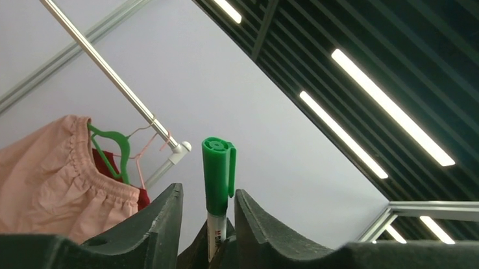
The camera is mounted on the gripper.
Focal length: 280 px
Question: What would you say the width of the green cap is? Answer in inches. Reply in plain English.
Answer: The green cap: about 0.5 in.

Question: depth from camera for the green cap
Answer in inches. Reply in plain English.
Answer: Somewhere near 4.6 in.

